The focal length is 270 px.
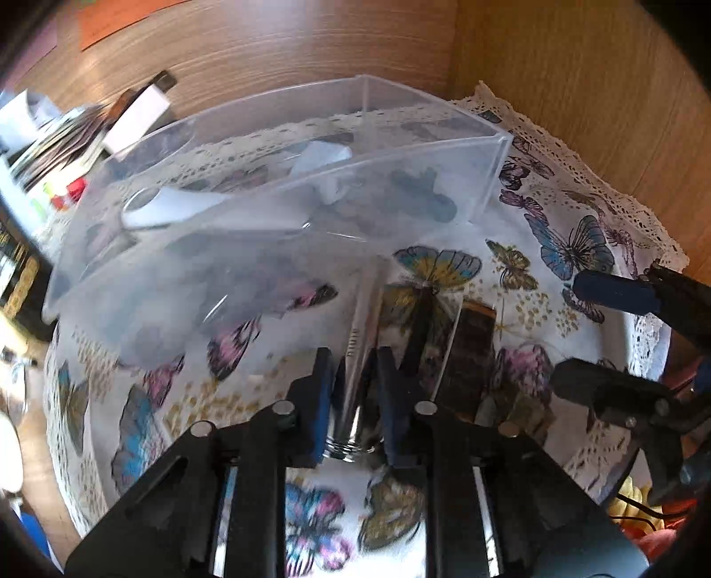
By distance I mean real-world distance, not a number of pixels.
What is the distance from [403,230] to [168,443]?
175mm

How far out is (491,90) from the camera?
0.294m

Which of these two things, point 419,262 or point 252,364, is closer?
point 252,364

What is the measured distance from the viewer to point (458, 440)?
0.061 metres

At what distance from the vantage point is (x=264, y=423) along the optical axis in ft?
0.223

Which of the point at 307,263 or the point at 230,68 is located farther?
the point at 230,68

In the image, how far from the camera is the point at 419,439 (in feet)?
0.226

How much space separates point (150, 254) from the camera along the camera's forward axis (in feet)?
0.230

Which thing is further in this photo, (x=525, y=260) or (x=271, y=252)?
(x=525, y=260)

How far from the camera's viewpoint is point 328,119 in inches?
9.68

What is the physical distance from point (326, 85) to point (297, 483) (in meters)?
0.280

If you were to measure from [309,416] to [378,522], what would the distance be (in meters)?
0.063

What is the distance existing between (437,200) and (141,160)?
233 millimetres

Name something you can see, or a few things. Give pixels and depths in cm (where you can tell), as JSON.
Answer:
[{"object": "butterfly cloth", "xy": [511, 275], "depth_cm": 16.1}, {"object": "clear plastic bin", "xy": [275, 146]}, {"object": "silver metal tube", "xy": [358, 356], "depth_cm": 12.0}]

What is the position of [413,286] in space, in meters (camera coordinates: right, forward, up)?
(0.032, 0.151, 0.001)

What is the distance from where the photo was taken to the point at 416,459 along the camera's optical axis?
0.211 feet

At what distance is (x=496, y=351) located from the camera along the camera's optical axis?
0.130 meters

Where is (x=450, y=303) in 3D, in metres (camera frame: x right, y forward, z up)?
(0.053, 0.147, -0.008)
